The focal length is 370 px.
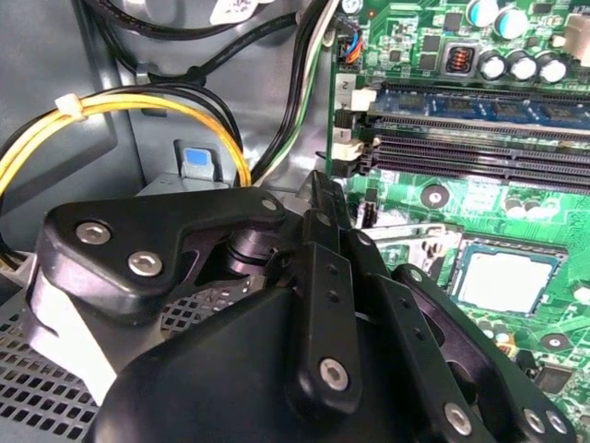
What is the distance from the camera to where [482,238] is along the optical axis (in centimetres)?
16.3

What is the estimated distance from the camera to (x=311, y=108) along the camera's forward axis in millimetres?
163

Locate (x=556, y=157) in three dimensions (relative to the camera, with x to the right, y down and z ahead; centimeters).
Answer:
(9.8, -2.3, 13.4)

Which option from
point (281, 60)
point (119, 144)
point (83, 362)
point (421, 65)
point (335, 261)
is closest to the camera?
point (83, 362)

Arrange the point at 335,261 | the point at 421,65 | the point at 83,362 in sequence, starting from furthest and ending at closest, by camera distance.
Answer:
the point at 421,65 > the point at 335,261 > the point at 83,362

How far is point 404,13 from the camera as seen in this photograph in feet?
0.417

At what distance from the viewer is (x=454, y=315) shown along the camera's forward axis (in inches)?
4.20

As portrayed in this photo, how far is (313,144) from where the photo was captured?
0.173 metres

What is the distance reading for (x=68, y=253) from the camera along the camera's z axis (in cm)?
6.4

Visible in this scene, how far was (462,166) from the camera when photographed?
0.146m

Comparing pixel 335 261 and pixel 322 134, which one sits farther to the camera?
pixel 322 134

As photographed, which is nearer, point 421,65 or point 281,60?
point 421,65

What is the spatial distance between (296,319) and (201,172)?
0.462 feet

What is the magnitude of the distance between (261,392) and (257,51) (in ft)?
0.462

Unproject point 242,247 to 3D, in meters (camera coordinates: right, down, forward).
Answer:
(-0.016, 0.009, 0.111)

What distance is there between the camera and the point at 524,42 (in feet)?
0.397

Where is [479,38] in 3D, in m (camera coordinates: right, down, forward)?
(0.063, -0.062, 0.123)

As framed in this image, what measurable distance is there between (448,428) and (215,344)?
0.042 m

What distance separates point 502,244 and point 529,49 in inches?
3.16

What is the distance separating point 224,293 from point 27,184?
0.090 m

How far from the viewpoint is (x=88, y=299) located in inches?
2.63

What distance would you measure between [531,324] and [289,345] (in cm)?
17.1

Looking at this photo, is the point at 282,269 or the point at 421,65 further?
the point at 421,65
